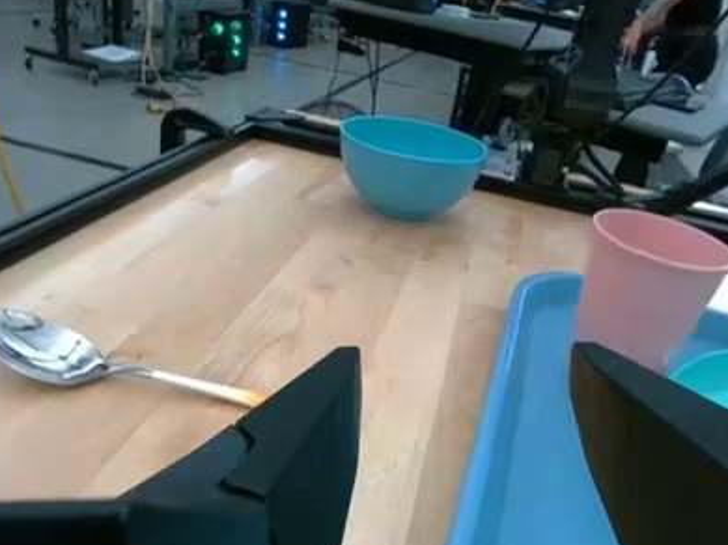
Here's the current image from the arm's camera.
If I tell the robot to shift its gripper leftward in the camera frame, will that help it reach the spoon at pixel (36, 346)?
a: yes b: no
a
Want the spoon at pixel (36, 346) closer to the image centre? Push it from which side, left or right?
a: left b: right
a
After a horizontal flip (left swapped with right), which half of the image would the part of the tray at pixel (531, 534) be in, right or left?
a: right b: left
b
